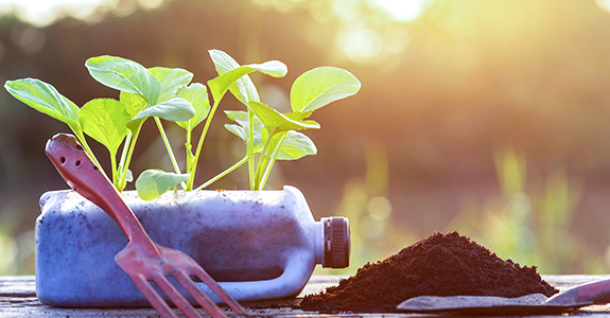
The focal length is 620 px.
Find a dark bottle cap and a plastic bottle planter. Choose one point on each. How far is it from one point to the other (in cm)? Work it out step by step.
Dark bottle cap: pixel (336, 242), depth ~ 54.0 cm
Plastic bottle planter: pixel (195, 229), depth ~ 52.1 cm
Difference in the image plane ~ 12.0 cm
Depth difference = 54.0 - 52.1 = 1.9 cm
Straight-line distance = sqrt(difference in the image plane**2 + depth difference**2) = sqrt(12.0**2 + 1.9**2) = 12.1 cm
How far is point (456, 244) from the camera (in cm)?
53.5
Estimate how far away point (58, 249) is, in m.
0.517
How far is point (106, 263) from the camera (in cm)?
51.4
